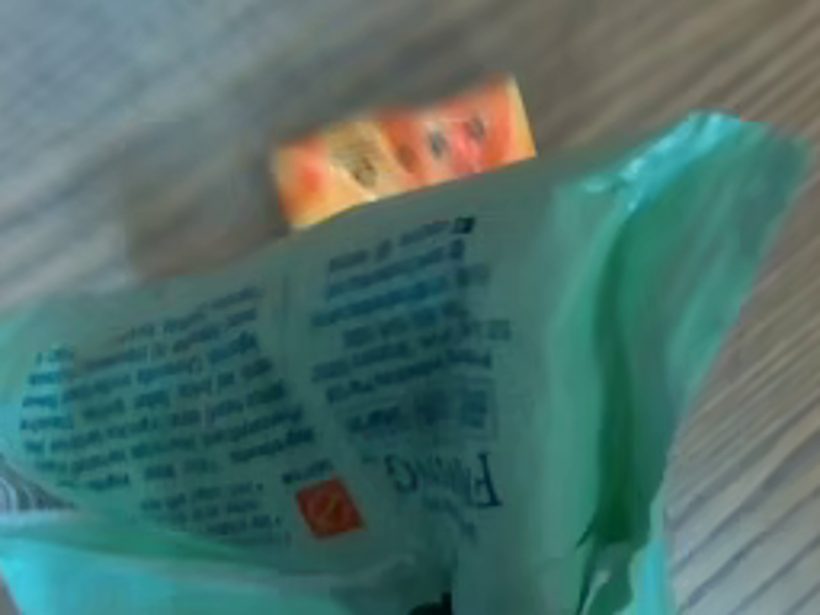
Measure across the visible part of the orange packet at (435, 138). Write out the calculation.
True size ≈ 5.5 cm
Endpoints: (276, 186), (525, 112)
Size in pixels = √((525 - 276)² + (186 - 112)²) = 260 px
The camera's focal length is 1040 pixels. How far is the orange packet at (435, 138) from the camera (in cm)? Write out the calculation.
Depth = focal length × true size / size in pixels = 1040 × 5.5 / 260 = 22.0 cm
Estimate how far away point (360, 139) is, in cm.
21.8
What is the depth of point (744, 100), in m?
0.26
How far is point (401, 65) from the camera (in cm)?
23.7
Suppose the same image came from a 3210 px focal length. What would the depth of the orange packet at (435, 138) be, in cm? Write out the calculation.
Depth = focal length × true size / size in pixels = 3210 × 5.5 / 260 = 67.9 cm
